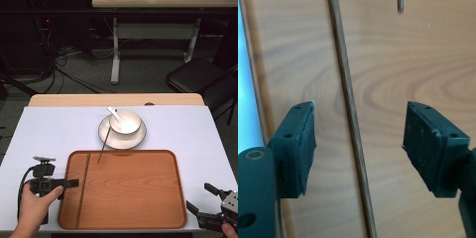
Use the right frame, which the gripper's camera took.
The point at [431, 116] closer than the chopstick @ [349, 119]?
yes
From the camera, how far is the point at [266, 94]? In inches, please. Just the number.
5.2
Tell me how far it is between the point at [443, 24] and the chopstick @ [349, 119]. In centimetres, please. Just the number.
16.4
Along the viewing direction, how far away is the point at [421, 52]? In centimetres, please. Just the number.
21.3
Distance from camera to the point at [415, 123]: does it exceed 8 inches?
no
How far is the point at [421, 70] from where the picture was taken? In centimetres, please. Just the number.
20.9
